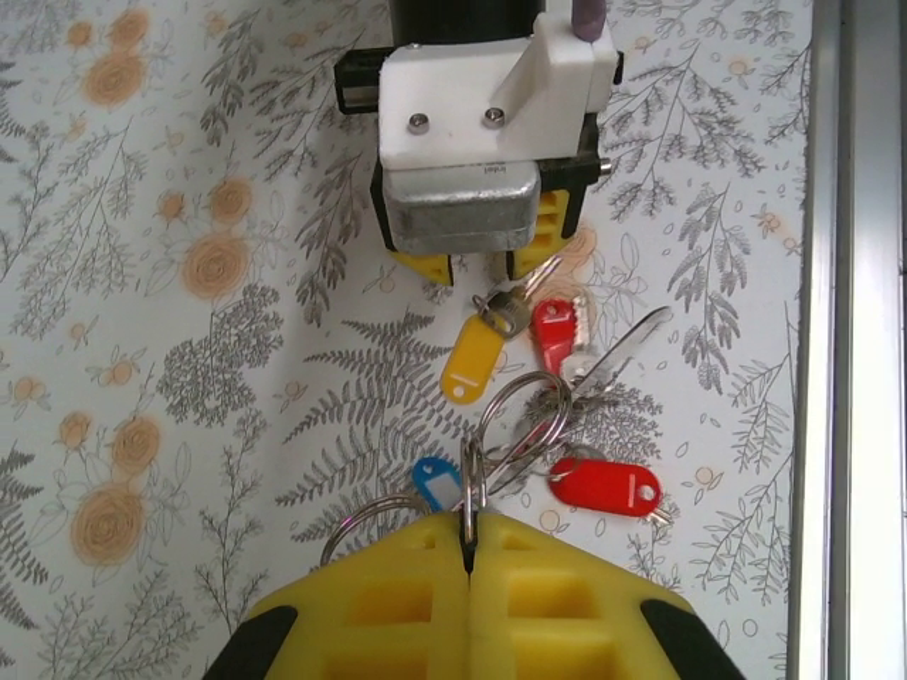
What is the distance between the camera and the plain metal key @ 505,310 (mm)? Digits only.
278
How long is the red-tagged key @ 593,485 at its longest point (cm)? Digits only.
4.8
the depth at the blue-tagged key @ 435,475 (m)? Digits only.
0.259
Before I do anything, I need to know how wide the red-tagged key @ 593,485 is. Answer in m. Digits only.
0.021
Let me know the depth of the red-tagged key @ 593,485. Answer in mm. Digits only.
244
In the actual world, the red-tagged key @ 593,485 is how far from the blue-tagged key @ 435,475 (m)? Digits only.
0.072
